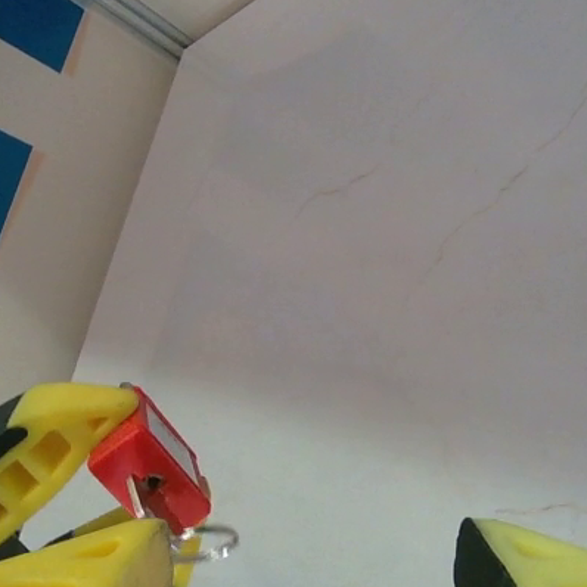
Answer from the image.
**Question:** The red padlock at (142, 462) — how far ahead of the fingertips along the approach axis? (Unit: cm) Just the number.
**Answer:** 7.1

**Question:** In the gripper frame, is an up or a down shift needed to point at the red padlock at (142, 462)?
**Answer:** down

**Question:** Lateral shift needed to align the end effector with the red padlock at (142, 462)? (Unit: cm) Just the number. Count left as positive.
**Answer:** +5.3

